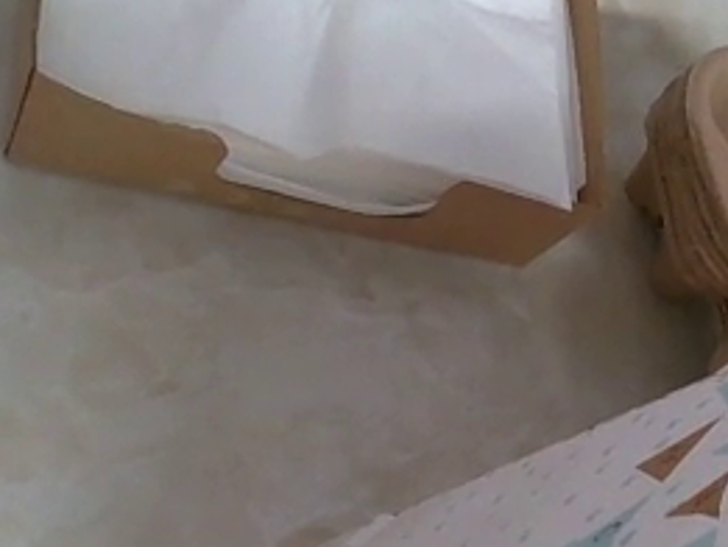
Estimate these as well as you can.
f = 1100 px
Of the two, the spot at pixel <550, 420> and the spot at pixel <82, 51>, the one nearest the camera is the spot at pixel <82, 51>.
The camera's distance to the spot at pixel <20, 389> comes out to 35.9 cm.
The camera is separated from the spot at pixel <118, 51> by 36.8 cm.
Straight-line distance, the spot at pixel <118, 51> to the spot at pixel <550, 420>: 21.1 cm.
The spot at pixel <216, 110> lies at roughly 36.8 cm from the camera.
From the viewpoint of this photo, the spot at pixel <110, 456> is 36.1 cm away.
